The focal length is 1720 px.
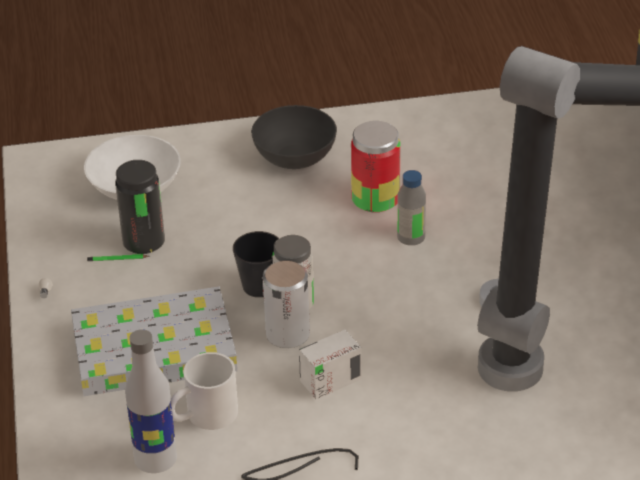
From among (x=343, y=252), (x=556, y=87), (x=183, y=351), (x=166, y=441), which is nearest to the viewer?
(x=556, y=87)

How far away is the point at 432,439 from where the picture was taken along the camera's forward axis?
2416 mm

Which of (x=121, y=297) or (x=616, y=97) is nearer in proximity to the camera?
(x=616, y=97)

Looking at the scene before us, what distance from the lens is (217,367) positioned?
8.053 ft

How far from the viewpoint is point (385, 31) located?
14.646 ft

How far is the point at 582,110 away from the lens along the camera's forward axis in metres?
3.004

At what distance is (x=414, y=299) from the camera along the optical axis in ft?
8.660

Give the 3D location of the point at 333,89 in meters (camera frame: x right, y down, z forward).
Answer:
(0.034, -0.374, 4.271)

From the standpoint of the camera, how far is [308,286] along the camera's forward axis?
2.588 m

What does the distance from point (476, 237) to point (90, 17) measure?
2.075 metres

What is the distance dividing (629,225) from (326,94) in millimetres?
1604

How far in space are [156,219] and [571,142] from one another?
737 mm

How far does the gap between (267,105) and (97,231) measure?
4.910 ft

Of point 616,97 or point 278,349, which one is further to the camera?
point 278,349

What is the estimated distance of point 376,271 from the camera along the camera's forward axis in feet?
8.829

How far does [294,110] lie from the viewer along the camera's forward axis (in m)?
2.941

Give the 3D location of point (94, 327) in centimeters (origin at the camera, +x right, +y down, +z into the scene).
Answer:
(-33.5, 13.0, 255.4)
